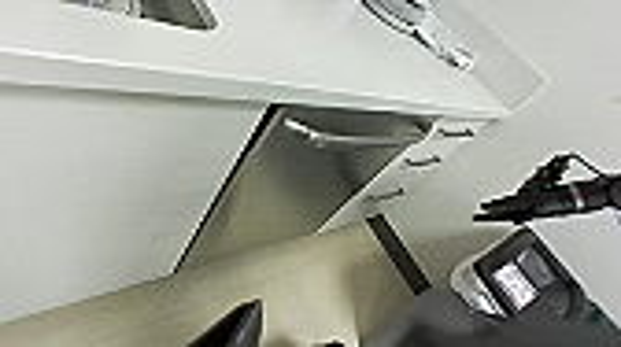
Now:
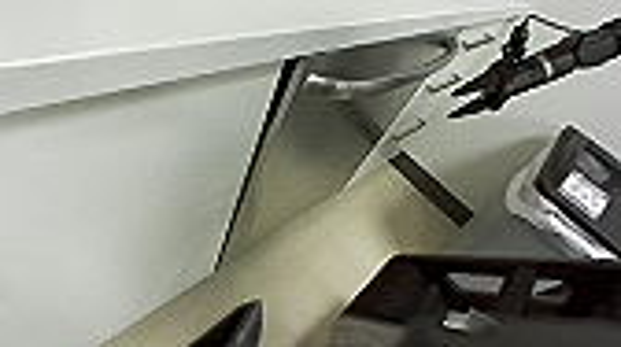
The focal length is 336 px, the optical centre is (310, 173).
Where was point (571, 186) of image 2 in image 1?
[505, 275]
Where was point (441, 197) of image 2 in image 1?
[406, 265]
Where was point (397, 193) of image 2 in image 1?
[366, 251]
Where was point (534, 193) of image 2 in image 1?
[472, 274]
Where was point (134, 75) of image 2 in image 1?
[151, 85]
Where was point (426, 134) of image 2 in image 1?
[405, 203]
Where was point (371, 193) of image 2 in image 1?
[342, 244]
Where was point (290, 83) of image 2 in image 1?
[271, 121]
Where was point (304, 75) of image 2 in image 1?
[282, 118]
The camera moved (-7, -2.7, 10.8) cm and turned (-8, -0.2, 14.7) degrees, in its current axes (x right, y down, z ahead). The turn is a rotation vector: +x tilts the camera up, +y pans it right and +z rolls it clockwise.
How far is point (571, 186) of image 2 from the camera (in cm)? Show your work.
Same point in image 1: (505, 275)
Lens distortion: small
With the camera's turn undone = (505, 275) rotated by (8, 0.2, -14.7) degrees = (516, 175)
Shift in x = 516 - 571 = -55 px
Pixels from centre = 516 - 310 = 206 px
Depth = (focal length * move right - pixels from centre * move ahead) / shift = (336 * (-7) - 206 * 10.8) / (-55) = (-2352 - 2224.8) / (-55) = -4576.8 / (-55) = 83.2 cm
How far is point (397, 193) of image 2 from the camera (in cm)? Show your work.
Same point in image 1: (366, 251)
Lens distortion: small
With the camera's turn undone = (366, 251) rotated by (8, 0.2, -14.7) degrees = (378, 187)
Shift in x = 378 - 397 = -19 px
Pixels from centre = 378 - 310 = 68 px
Depth = (focal length * move right - pixels from centre * move ahead) / shift = (336 * (-7) - 68 * 10.8) / (-19) = (-2352 - 734.4) / (-19) = -3086.4 / (-19) = 162.4 cm
